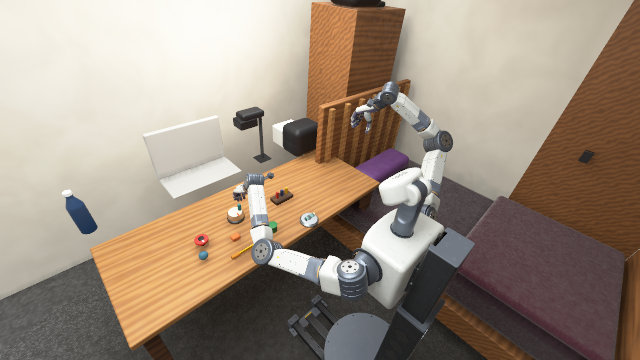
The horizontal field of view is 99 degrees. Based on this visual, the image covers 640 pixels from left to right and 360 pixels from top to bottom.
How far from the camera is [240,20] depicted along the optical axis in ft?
6.744

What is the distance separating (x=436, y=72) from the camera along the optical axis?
7.626ft

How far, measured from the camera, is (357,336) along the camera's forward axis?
154.6cm

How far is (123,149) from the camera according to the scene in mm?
1911

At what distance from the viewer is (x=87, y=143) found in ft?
5.735

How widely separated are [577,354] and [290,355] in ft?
4.844

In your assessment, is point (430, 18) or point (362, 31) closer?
point (362, 31)

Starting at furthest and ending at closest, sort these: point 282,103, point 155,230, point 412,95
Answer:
point 282,103
point 412,95
point 155,230

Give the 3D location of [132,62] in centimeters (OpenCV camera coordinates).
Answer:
(-116.7, -73.1, 171.4)

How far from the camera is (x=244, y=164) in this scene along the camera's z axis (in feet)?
9.014

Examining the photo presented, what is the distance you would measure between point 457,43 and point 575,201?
1.444 metres

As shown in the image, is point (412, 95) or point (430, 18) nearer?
point (430, 18)

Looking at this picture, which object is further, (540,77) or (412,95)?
(412,95)

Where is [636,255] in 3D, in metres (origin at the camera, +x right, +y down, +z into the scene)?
(1.990, 0.475, 1.731)

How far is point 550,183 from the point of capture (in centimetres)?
204.5

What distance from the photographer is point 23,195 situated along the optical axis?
164.6 cm

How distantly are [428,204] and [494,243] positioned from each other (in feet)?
3.195

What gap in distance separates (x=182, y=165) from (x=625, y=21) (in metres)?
2.693

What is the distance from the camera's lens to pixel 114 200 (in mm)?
2030

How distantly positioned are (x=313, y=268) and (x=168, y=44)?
5.808 ft

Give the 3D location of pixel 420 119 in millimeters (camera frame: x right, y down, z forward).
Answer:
(422, -254, 1155)

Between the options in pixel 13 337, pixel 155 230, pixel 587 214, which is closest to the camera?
pixel 155 230

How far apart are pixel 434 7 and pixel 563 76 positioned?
1.029 m
